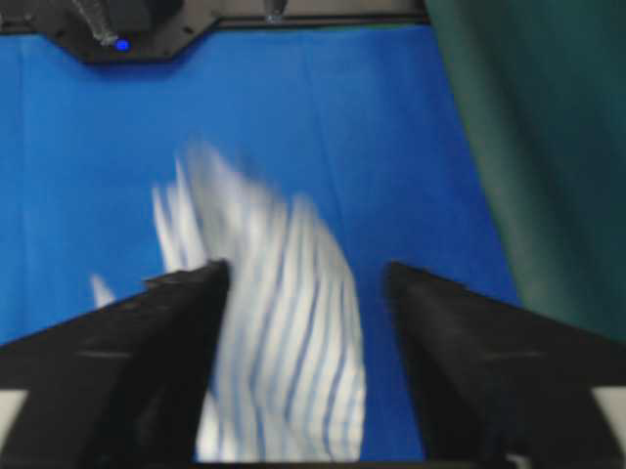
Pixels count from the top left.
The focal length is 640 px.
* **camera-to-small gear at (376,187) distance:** No small gear in view.
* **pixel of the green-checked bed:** Not found.
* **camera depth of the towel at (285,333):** 50.1 cm.
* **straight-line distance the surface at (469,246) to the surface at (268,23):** 28.4 cm.
